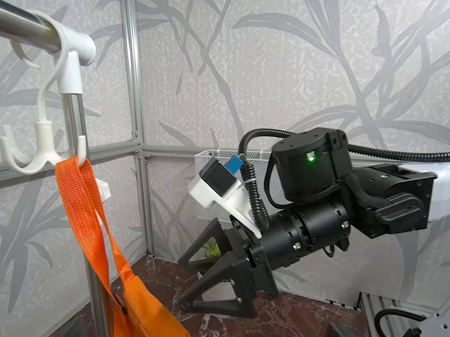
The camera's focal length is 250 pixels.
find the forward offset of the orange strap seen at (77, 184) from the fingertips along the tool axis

15.4 cm

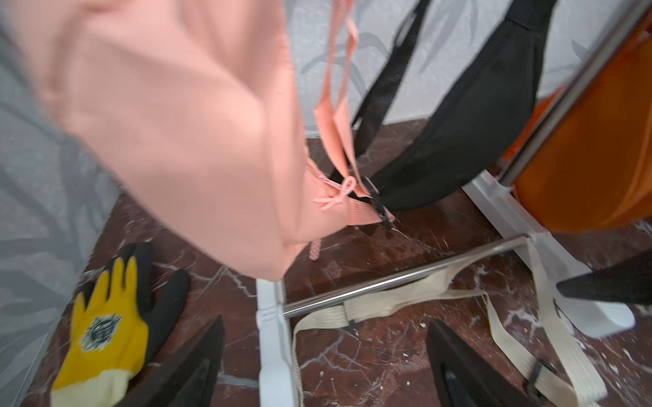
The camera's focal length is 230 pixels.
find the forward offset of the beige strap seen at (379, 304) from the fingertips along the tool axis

14.7 cm

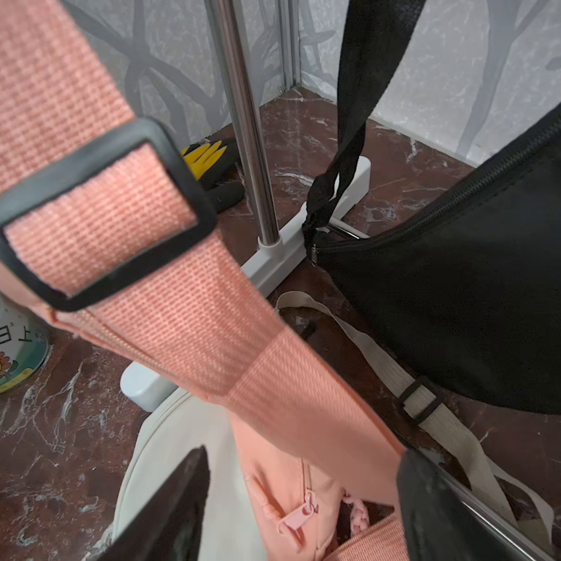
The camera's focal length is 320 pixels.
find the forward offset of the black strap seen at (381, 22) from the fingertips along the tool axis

13.3 cm

